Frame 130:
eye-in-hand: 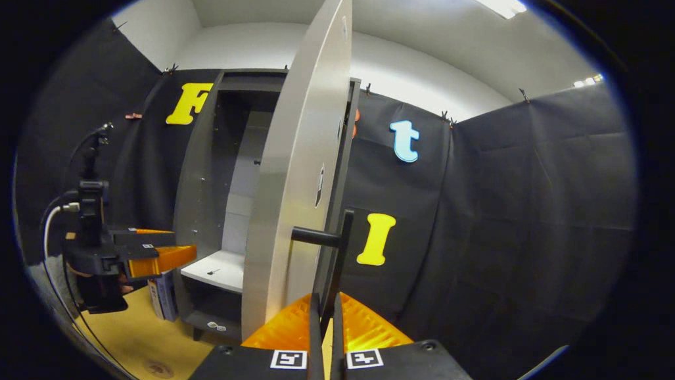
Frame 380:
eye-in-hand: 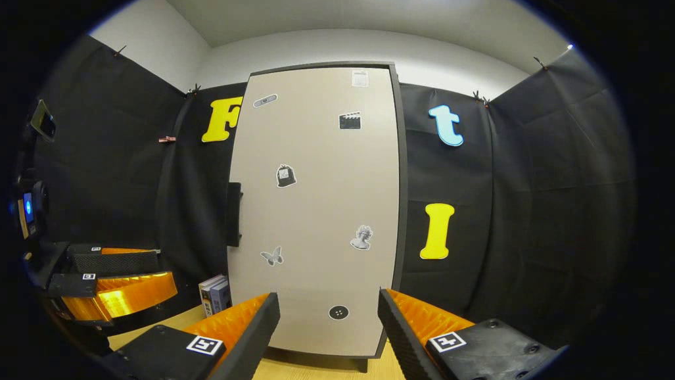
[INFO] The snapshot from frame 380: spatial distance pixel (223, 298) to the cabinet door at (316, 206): 47.7 cm
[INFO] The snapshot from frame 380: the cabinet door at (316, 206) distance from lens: 40.8 cm
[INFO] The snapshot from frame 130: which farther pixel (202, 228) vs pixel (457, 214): pixel (457, 214)
